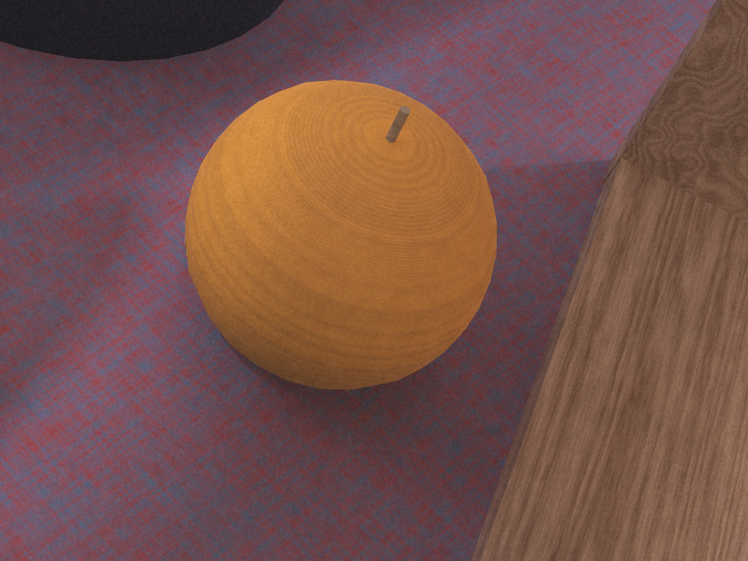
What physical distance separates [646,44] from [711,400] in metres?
0.162

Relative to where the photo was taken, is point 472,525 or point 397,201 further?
point 472,525

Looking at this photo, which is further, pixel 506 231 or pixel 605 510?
pixel 506 231

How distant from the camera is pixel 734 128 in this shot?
0.514m

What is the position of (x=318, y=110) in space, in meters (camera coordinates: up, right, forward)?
(0.041, -0.013, 0.415)

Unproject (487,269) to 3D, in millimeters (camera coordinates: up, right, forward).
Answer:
(3, 28, 426)

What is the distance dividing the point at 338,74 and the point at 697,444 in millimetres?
159

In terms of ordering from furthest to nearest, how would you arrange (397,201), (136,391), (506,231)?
(506,231)
(136,391)
(397,201)

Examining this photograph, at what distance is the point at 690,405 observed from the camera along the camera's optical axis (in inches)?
18.81

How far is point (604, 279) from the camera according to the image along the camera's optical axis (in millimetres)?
498

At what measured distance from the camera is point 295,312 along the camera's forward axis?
40.6cm

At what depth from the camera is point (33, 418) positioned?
41.6cm

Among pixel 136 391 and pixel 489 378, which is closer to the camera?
pixel 136 391

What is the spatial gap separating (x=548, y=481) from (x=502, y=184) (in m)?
0.116

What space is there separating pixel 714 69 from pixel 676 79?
12 mm

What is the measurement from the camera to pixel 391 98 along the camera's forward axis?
42.6 centimetres

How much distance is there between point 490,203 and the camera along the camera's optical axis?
1.408 ft

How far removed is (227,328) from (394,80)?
0.145 meters

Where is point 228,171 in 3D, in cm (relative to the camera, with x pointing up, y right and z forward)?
(2.6, -3.5, 41.4)

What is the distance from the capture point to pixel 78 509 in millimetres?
405

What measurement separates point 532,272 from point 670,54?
13.1 centimetres

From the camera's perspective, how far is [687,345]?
0.492 metres

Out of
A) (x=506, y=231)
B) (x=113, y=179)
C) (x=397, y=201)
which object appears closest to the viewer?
(x=397, y=201)
